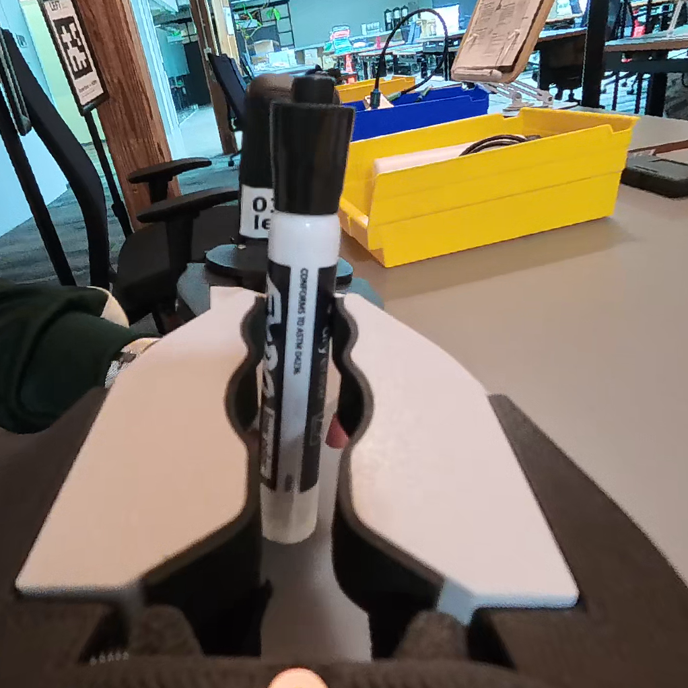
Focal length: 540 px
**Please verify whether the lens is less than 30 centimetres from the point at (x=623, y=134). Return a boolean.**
false

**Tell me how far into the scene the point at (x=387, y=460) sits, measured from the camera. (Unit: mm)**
84 millimetres

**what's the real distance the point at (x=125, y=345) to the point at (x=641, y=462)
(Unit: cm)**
30.1 centimetres

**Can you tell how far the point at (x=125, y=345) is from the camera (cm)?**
33.3 centimetres

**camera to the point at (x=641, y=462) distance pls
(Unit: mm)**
299 millimetres

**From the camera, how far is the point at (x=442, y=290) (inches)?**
20.3 inches

